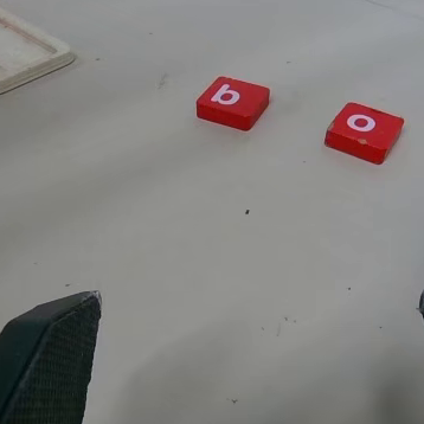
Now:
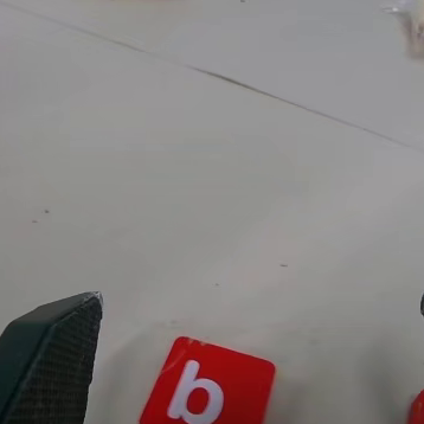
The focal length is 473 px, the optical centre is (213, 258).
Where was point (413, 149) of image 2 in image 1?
[384, 10]
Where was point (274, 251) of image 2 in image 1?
[269, 52]
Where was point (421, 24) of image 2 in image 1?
out of view
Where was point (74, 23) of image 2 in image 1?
out of view
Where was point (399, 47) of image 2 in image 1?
out of view
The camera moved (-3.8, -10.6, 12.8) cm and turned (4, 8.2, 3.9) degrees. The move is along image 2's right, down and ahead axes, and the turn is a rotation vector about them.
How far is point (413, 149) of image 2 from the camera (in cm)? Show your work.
Match in image 1: (384, 10)
Lens distortion: small
Corrected for the turn = (384, 10) rotated by (-4, -8.2, -3.9) degrees = (292, 51)
Shift in x = 292 - 413 = -121 px
Pixels from centre = 292 - 213 = 79 px
Depth = (focal length * move right - pixels from centre * move ahead) / shift = (473 * (-3.8) - 79 * 12.8) / (-121) = (-1797.4 - 1011.2) / (-121) = -2808.6 / (-121) = 23.2 cm
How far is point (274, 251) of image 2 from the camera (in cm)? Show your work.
Match in image 1: (269, 52)
Lens distortion: small
Corrected for the turn = (269, 52) rotated by (-4, -8.2, -3.9) degrees = (188, 90)
Shift in y = 90 - 251 = -161 px
Pixels from centre = 90 - 258 = -168 px
Depth = (focal length * move down - pixels from centre * move ahead) / shift = (473 * (-10.6) - (-168) * 12.8) / (-161) = (-5013.8 - (-2150.4)) / (-161) = -2863.4 / (-161) = 17.8 cm
